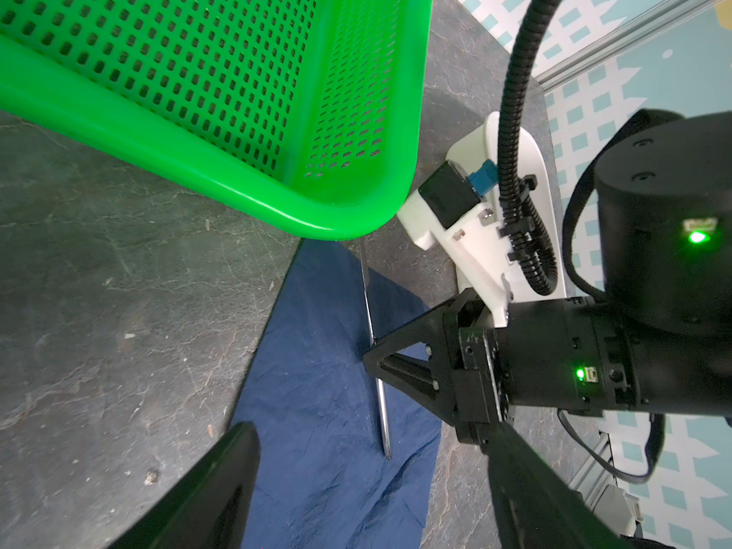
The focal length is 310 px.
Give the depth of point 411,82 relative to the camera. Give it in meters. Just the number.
0.187
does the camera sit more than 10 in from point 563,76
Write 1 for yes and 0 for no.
1
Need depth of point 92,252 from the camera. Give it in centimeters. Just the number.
15.6
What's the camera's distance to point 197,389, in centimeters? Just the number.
17.9
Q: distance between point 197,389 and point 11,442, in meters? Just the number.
0.070
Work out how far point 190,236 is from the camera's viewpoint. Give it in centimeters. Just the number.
18.5
